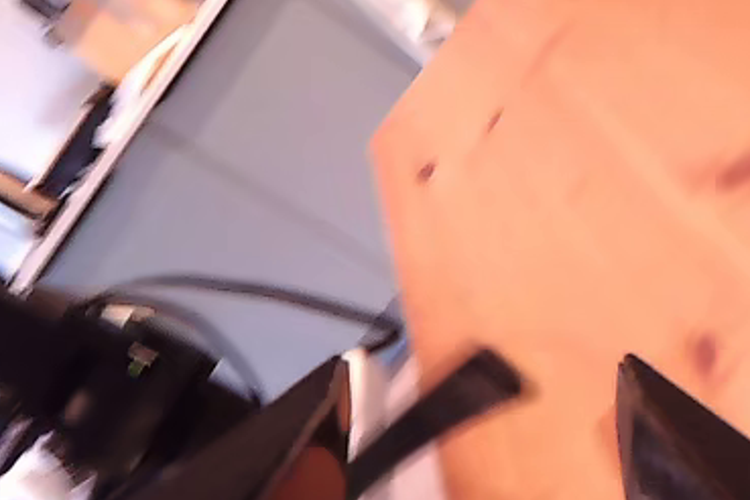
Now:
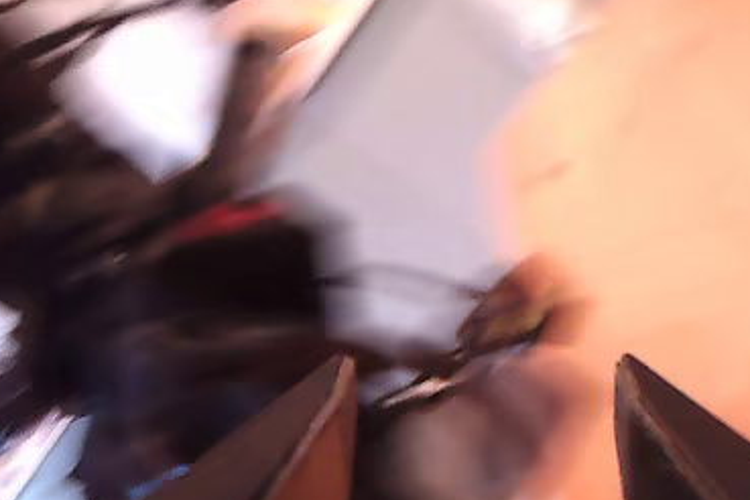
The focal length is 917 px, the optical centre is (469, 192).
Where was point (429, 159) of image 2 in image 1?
[290, 167]
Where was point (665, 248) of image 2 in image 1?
[544, 248]
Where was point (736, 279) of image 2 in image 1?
[619, 275]
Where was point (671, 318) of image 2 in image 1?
[555, 318]
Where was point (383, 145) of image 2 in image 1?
[240, 153]
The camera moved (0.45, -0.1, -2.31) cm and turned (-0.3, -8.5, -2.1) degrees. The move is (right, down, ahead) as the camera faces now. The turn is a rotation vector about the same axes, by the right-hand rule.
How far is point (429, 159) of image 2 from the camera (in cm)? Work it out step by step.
In image 1: (290, 167)
Lens distortion: small
Corrected for the turn = (290, 167) rotated by (0.3, 8.5, 2.1) degrees = (429, 159)
Parallax in x = 429 - 429 = 0 px, too small to triangulate
Depth ≈ 226.0 cm
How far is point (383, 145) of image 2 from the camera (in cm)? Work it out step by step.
In image 1: (240, 153)
Lens distortion: small
Corrected for the turn = (240, 153) rotated by (0.3, 8.5, 2.1) degrees = (382, 144)
Parallax in x = 382 - 383 = -1 px, too small to triangulate
Depth ≈ 224.8 cm
